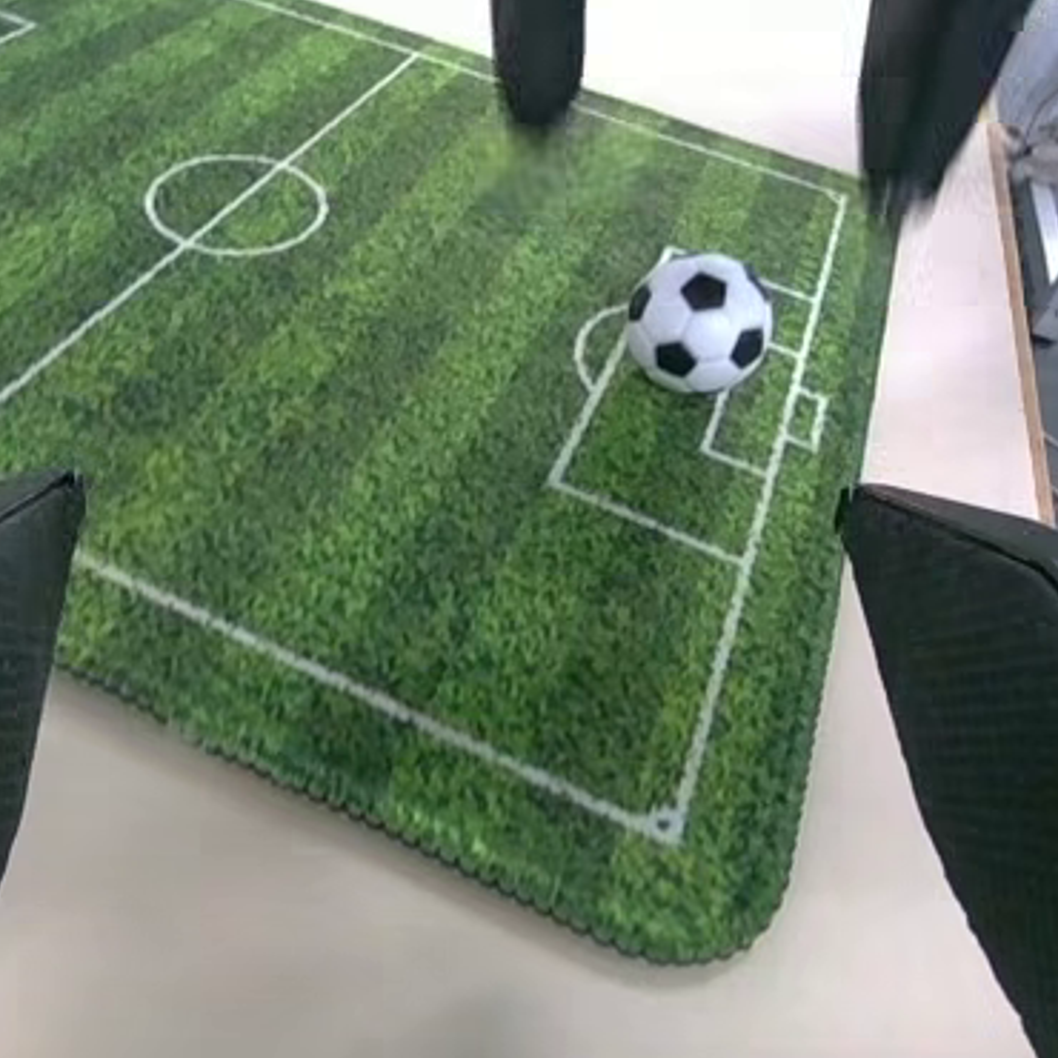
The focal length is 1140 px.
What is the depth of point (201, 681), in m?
0.13
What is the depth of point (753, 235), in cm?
22.5
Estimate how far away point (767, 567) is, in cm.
15.4
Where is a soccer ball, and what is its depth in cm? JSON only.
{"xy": [699, 327], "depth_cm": 17.3}
